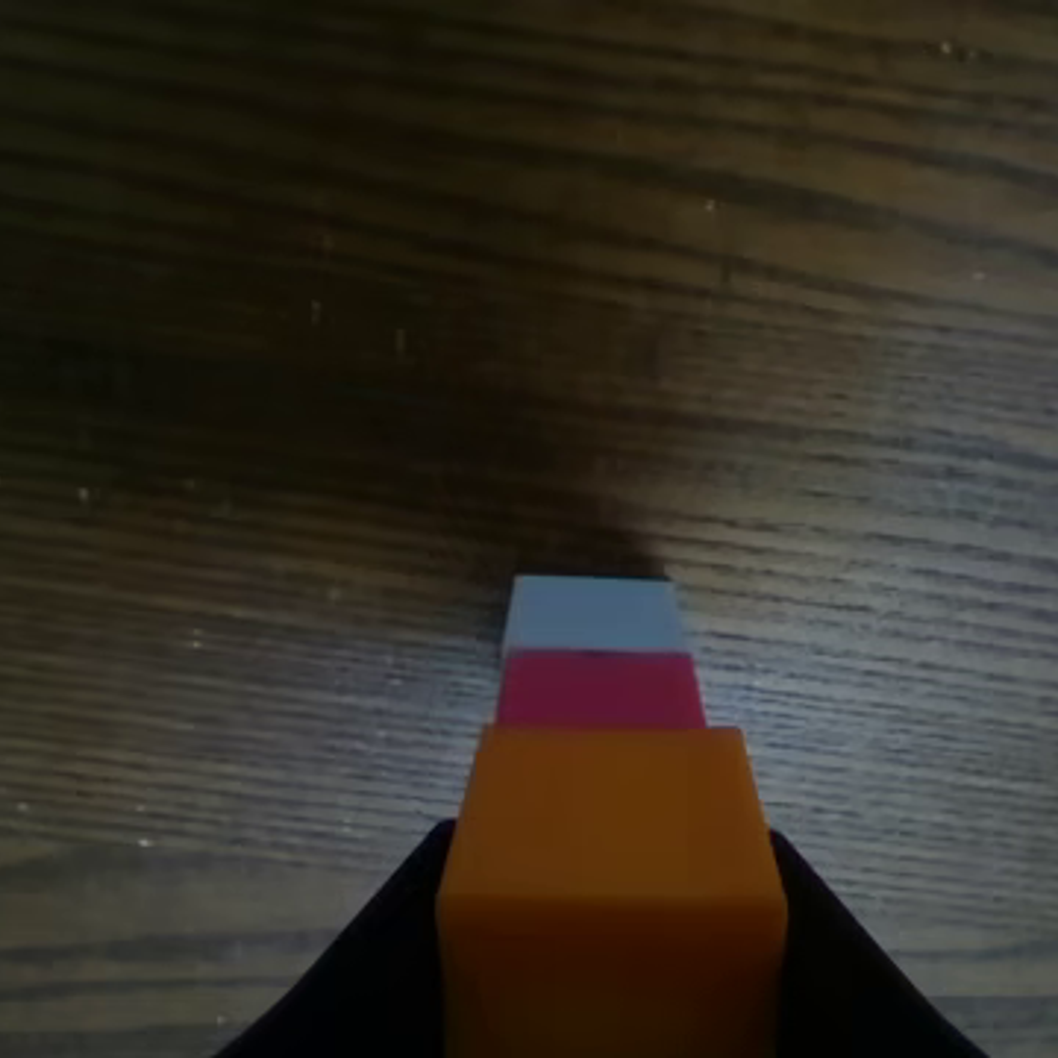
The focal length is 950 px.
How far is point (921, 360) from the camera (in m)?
0.147
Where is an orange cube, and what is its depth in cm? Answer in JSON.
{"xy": [612, 906], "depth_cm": 7.7}
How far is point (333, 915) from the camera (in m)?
0.175
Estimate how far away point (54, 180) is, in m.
0.137
